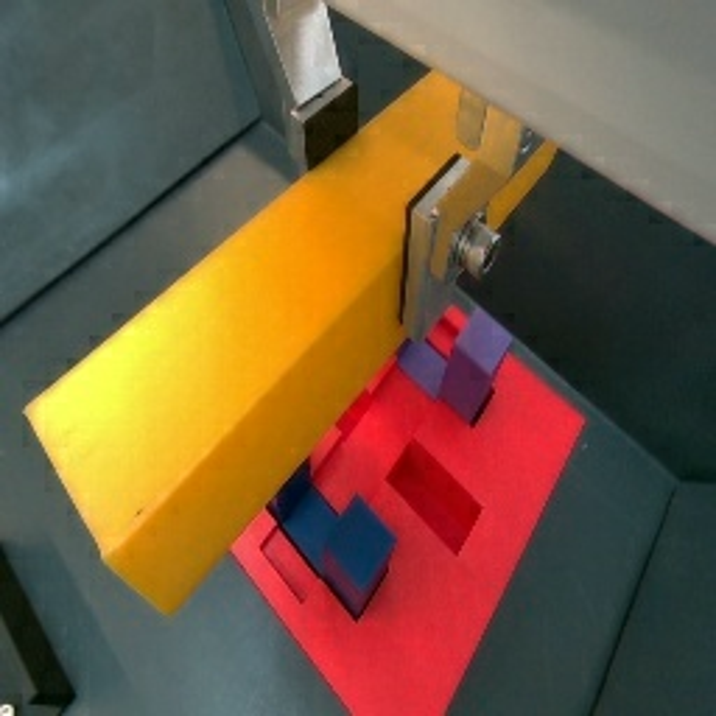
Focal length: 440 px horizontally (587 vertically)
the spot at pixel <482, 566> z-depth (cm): 28.9
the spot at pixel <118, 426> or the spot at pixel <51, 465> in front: spot at pixel <118, 426>
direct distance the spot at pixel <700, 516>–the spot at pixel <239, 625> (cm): 36.1
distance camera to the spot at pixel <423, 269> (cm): 11.0
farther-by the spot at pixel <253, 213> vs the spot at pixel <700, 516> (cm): 15.1
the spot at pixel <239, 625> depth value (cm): 32.0
